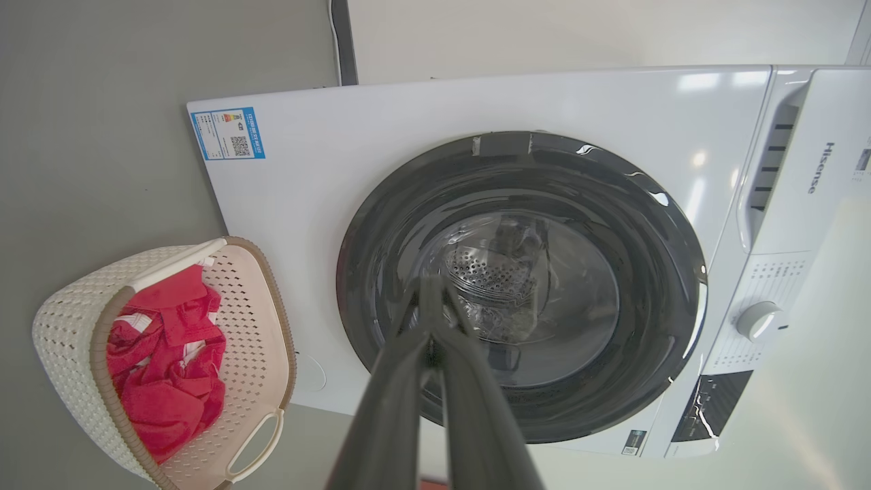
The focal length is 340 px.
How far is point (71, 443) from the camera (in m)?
0.350
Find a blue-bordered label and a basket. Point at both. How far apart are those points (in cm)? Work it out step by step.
Blue-bordered label: pixel (225, 128), depth ~ 44.7 cm
Basket: pixel (77, 314), depth ~ 28.5 cm
Gap across the image ~ 23.1 cm
Depth gap = 44.7 - 28.5 = 16.2 cm
Distance = sqrt(gap across the image**2 + depth gap**2) = sqrt(23.1**2 + 16.2**2) = 28.2 cm
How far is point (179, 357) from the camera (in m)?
0.452
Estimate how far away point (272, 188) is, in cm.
47.5
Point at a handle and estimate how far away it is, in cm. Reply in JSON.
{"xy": [252, 467], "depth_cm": 43.7}
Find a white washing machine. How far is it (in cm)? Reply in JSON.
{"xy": [615, 198], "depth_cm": 36.4}
